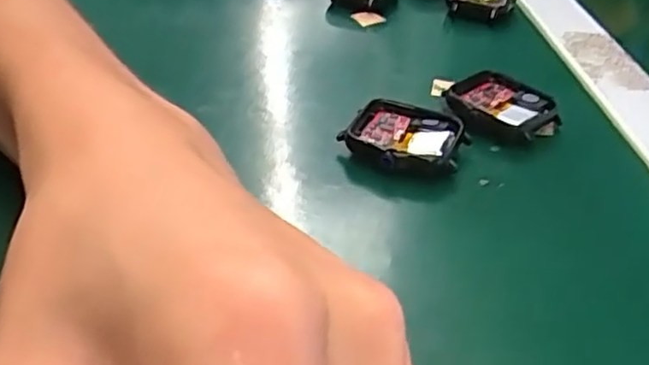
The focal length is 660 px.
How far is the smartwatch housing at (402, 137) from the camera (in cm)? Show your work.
Edges: (335, 136), (457, 167)
Real size ≈ 5.0 cm
Size in the image = sqrt((457 - 335)^2 + (167 - 136)^2) = 126 px
Distance = focal length * real size / size in the image = 660 * 5.0 / 126 = 26.2 cm
